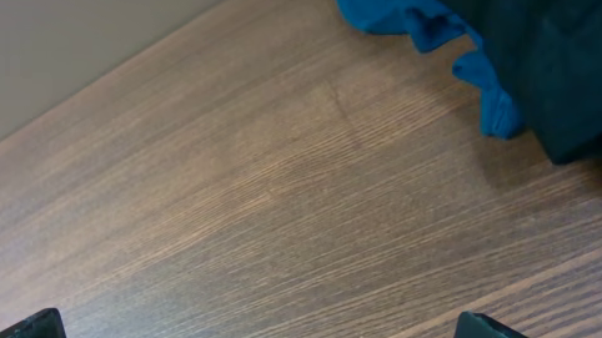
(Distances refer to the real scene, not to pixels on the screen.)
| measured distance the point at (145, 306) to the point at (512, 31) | 287 millimeters |
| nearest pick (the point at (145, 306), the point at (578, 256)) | the point at (578, 256) |
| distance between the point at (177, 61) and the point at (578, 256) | 452 millimeters |
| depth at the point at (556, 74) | 204 millimeters |
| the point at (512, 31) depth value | 227 millimeters |
